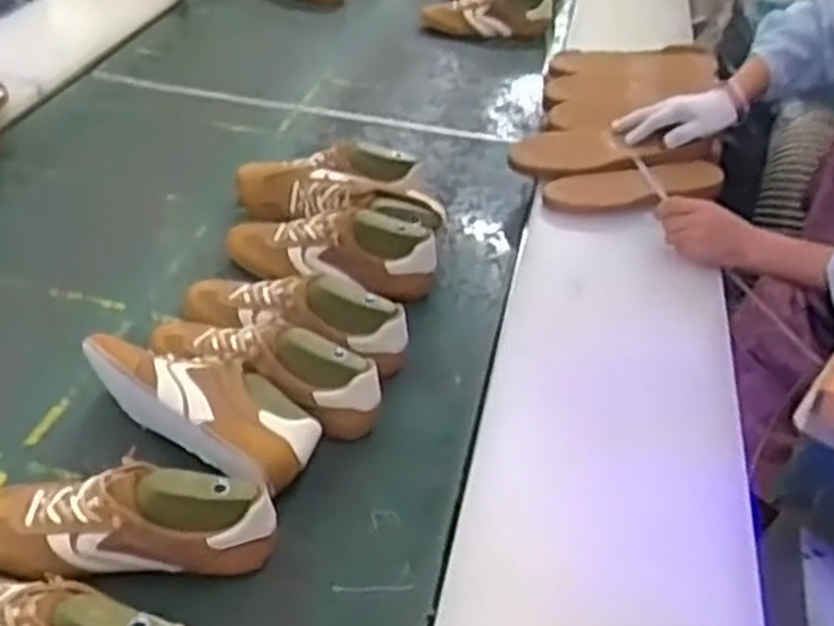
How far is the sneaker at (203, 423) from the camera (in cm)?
88.9
